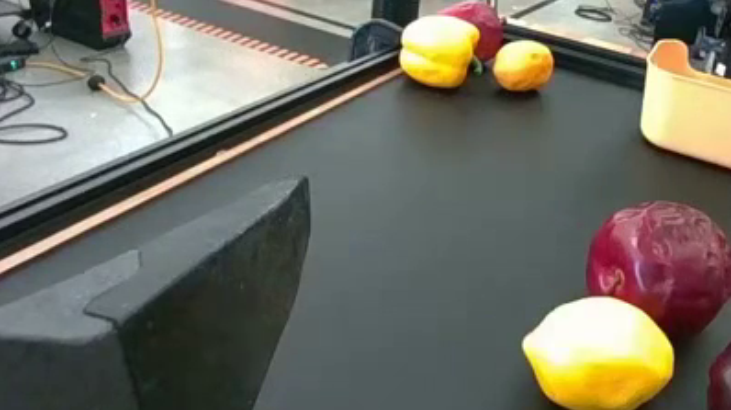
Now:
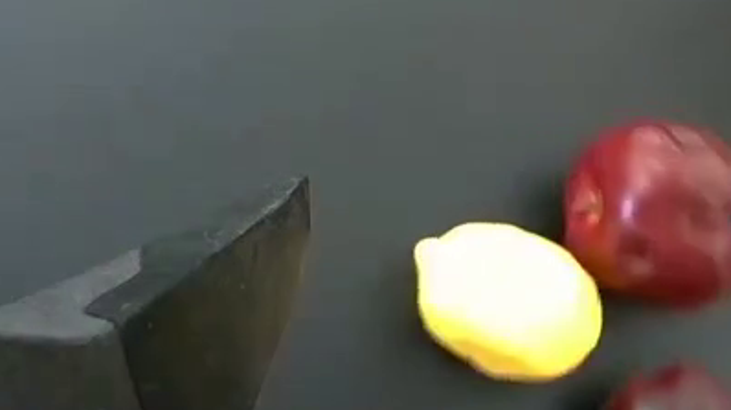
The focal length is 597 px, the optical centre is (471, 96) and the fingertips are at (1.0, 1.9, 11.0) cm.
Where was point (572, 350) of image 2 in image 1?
[660, 348]
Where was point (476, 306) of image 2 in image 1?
[584, 344]
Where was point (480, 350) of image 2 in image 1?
[601, 382]
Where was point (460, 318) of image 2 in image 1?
[574, 367]
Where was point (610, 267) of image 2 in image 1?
[649, 301]
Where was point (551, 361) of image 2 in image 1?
[655, 360]
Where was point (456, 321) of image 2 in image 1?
[572, 373]
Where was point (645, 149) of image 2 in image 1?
[625, 222]
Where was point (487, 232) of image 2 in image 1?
[563, 307]
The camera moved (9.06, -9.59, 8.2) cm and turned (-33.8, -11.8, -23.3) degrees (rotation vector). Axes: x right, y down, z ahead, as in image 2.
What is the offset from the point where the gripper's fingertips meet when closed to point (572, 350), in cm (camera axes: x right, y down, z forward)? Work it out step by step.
Same point in image 1: (660, 348)
Lens distortion: small
Without the rotation = (660, 348) rotated by (33.8, 11.8, 23.3) degrees = (734, 71)
Disparity in y = 71 − 350 = -279 px
Pixels from centre = 71 − 96 = -25 px
Depth = (focal length × move down − pixels from centre × move ahead) / disparity = (597 × (-9.59) − (-25) × 8.2) / (-279) = (-5725.23 − (-205)) / (-279) = -5520.23 / (-279) = 19.8 cm
Right of the camera = (x − centre x) × depth / focal length = (572 − 471) × 19.8 / 597 = 3.3 cm
Down from the camera = (y − centre y) × depth / focal length = (350 − 96) × 19.8 / 597 = 8.4 cm
Offset = (right, down, depth) − fingertips = (3.3, 8.4, 19.8) − (1.0, 1.9, 11.0) = (2.3, 6.5, 8.8) cm
Between the fingers? no
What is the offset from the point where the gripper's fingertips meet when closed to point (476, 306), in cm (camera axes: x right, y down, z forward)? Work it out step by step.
Same point in image 1: (584, 344)
Lens distortion: small
Without the rotation = (584, 344) rotated by (33.8, 11.8, 23.3) degrees = (668, 37)
Disparity in y = 37 − 306 = -269 px
Pixels from centre = 37 − 96 = -59 px
Depth = (focal length × move down − pixels from centre × move ahead) / disparity = (597 × (-9.59) − (-59) × 8.2) / (-269) = (-5725.23 − (-483.8)) / (-269) = -5241.43 / (-269) = 19.5 cm
Right of the camera = (x − centre x) × depth / focal length = (476 − 471) × 19.5 / 597 = 0.2 cm
Down from the camera = (y − centre y) × depth / focal length = (306 − 96) × 19.5 / 597 = 6.9 cm
Offset = (right, down, depth) − fingertips = (0.2, 6.9, 19.5) − (1.0, 1.9, 11.0) = (-0.8, 5.0, 8.5) cm
Between the fingers? no
